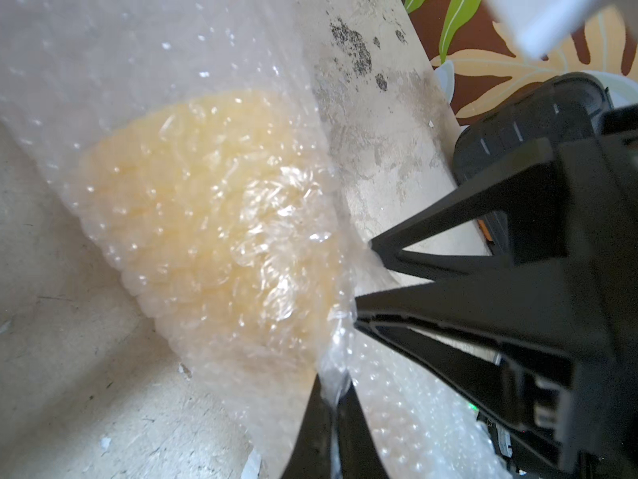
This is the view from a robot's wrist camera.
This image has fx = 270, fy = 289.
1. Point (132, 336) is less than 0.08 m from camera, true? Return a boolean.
False
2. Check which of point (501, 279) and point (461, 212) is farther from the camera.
Point (461, 212).
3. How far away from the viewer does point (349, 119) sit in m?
0.249 m.
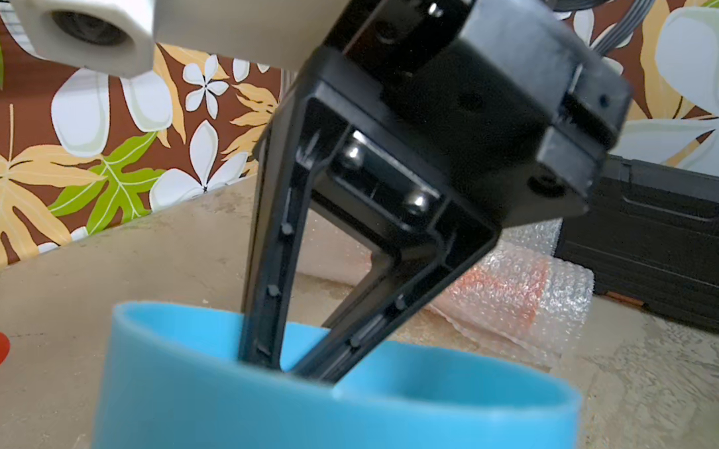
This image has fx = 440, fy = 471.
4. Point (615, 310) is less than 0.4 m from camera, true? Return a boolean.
False
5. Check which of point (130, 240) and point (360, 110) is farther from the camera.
Point (130, 240).
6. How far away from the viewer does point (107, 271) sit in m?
0.492 m.
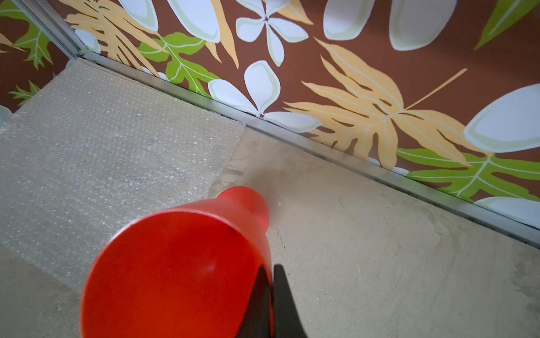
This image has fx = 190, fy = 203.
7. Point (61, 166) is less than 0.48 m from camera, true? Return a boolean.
True
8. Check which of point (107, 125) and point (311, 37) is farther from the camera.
Point (107, 125).
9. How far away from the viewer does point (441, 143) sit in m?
0.252 m.
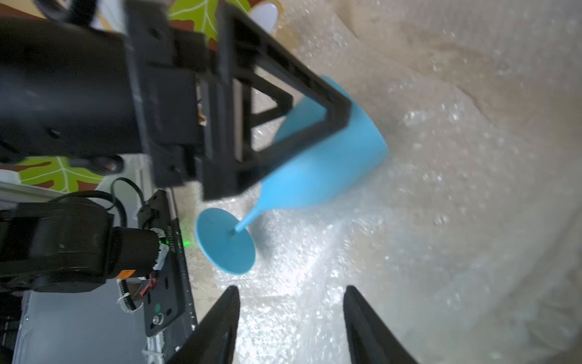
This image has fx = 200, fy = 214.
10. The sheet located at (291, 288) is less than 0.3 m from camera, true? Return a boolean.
True
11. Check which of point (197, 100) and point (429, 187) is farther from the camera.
Point (429, 187).
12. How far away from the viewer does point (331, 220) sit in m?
0.205 m.
